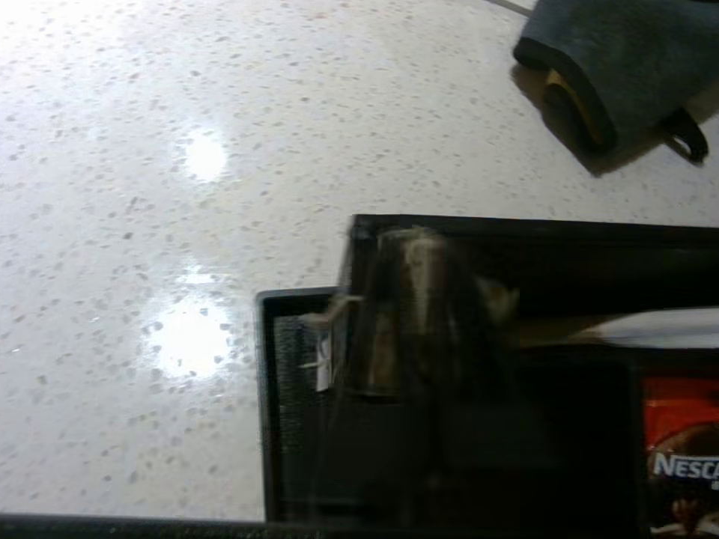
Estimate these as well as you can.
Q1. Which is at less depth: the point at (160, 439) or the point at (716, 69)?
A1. the point at (160, 439)

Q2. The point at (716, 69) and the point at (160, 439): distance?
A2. around 0.332 m

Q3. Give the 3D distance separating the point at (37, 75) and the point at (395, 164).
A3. around 0.184 m

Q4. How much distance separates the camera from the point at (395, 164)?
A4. around 0.249 m

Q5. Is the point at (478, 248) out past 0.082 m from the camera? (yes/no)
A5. yes

